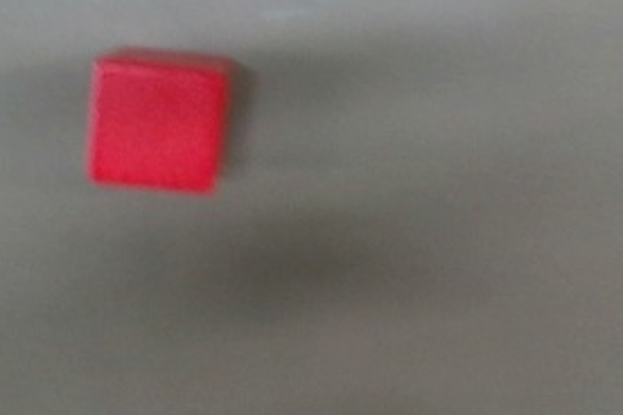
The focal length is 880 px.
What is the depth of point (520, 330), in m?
0.412
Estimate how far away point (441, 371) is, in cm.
41.4
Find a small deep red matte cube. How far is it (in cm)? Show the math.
Location: (156, 102)
Endpoints: (91, 113), (223, 126)
Span in pixels = √((223 - 91)² + (126 - 113)²) = 133 px
True span ≈ 5.0 cm
Distance from the camera = focal length × true span / span in pixels = 880 × 5.0 / 133 = 33.1 cm
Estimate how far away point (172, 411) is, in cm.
41.0
